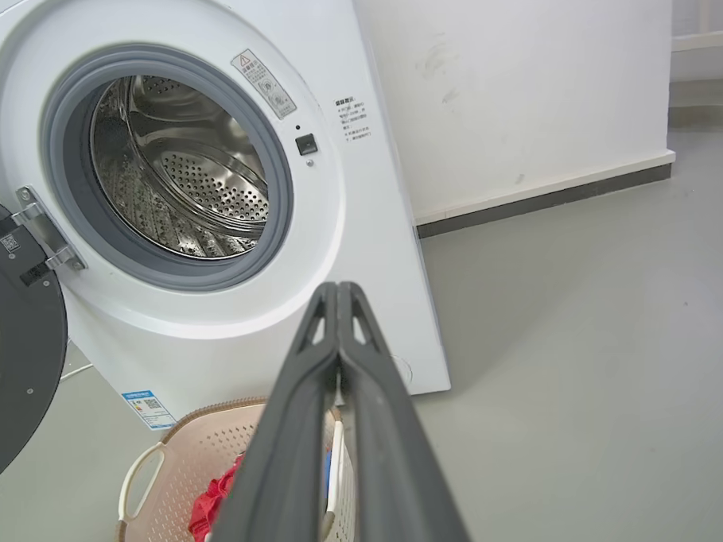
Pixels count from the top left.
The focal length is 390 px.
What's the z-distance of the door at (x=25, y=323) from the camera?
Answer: Its depth is about 50.5 cm.
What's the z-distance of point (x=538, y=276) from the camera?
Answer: Its depth is about 91.7 cm.
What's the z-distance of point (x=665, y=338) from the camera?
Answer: Its depth is about 69.1 cm.
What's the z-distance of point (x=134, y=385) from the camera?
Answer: Its depth is about 70.9 cm.
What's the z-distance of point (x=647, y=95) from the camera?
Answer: Its depth is about 98.0 cm.
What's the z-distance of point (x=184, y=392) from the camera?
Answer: Its depth is about 71.1 cm.
